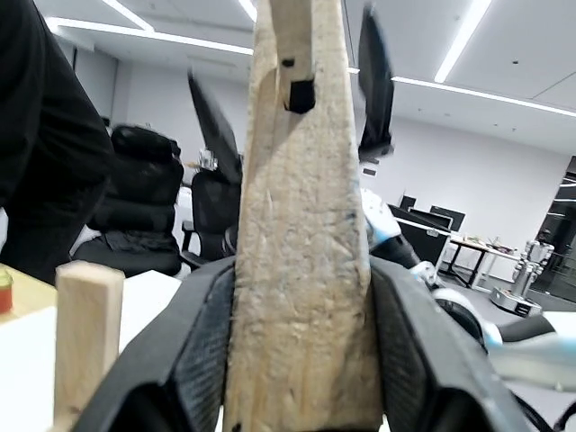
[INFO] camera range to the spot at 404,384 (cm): 6.0
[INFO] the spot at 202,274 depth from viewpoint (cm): 7.6
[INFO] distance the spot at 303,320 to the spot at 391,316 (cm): 2.3
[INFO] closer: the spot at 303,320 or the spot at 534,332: spot at 303,320
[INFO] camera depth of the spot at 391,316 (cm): 6.7
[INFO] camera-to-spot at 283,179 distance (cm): 8.7
